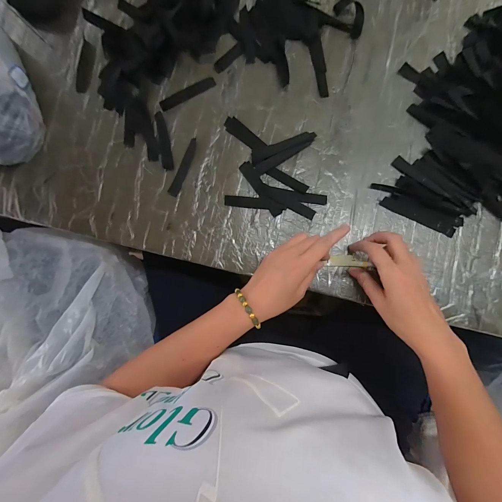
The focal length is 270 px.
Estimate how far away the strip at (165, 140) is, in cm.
41.2
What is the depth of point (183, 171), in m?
0.404
